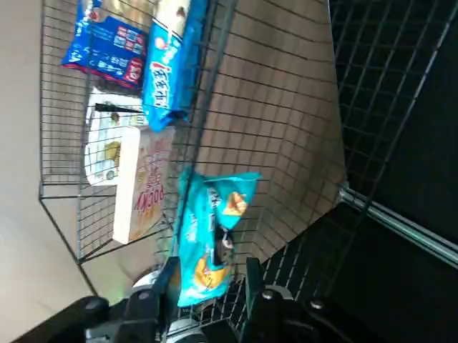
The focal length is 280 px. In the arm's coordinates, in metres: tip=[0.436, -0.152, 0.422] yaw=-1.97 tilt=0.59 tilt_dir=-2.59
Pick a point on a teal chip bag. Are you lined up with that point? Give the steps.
Teal chip bag: pixel (218, 201)
Going straight down, the gripper lands at: (183, 223)
Offset right in the picture ≈ 0.022 m
Offset up in the picture ≈ 0.017 m
Picture right, in the arm's axes = (cos(yaw), sin(yaw)) = (cos(-1.97), sin(-1.97)) = (-0.389, -0.921)
Picture up, in the arm's axes = (-sin(yaw), cos(yaw)) = (0.921, -0.389)
Move = offset right × picture right + offset up × picture up = 0.022 × (-0.389, -0.921) + 0.017 × (0.921, -0.389) = (0.007, -0.027) m
New position = tip + move = (0.436, -0.152) + (0.007, -0.027) = (0.443, -0.179) m
Length of the move = √(0.007² + (-0.027)²) = 0.028 m
Lined up (within 0.02 m)? 0.028 ≥ 0.02, so no
